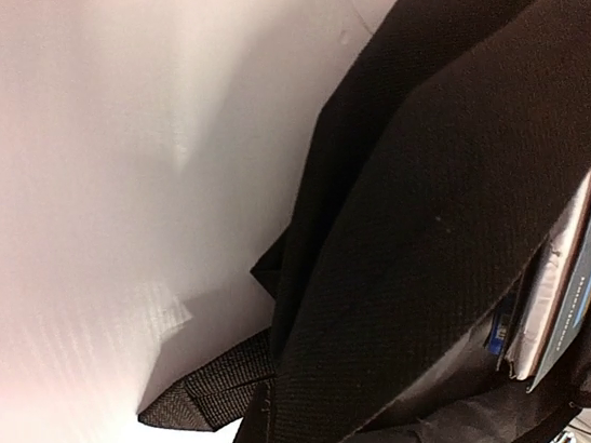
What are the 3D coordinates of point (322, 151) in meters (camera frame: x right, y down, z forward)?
(0.008, -0.021, 0.107)

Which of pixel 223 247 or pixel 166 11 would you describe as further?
pixel 223 247

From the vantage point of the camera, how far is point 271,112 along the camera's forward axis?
0.105 metres

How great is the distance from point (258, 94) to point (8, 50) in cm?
7.1

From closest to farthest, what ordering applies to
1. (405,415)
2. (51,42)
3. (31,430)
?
(51,42)
(31,430)
(405,415)

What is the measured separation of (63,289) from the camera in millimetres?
91

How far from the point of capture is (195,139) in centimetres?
9.7

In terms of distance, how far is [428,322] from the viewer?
62mm

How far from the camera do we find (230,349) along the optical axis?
12.7cm

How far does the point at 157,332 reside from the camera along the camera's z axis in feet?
0.364

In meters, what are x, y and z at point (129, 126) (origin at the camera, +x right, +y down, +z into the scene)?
(-0.043, -0.024, 0.087)

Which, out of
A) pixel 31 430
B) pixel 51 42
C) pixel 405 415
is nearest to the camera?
pixel 51 42

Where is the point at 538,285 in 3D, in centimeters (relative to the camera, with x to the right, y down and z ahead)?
(11.1, 3.0, 14.1)

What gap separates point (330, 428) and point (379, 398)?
1.2 centimetres

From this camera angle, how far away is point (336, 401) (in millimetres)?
67

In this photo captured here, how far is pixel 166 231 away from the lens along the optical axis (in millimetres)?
102

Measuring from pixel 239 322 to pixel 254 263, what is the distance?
2.4cm

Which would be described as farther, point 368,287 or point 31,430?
point 31,430

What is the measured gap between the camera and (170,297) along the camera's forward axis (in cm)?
10.9

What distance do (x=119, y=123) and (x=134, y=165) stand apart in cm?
1.2

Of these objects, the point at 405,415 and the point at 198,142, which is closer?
the point at 198,142

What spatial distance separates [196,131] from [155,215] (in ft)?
0.086

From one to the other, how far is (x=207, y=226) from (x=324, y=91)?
2.19 inches
